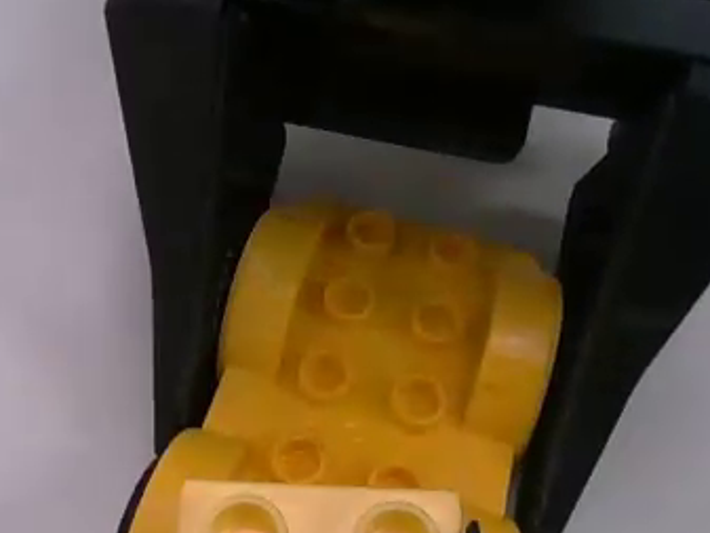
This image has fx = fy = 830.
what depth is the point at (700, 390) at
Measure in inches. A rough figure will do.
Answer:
7 in.
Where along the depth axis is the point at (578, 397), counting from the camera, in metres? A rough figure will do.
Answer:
0.13 m.
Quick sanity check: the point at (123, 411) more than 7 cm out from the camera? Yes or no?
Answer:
Yes.
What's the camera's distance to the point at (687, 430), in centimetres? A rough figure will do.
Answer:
17 cm.
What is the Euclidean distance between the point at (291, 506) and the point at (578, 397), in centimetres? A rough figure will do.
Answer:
6 cm.
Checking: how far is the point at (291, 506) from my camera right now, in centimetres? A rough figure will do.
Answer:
9 cm.
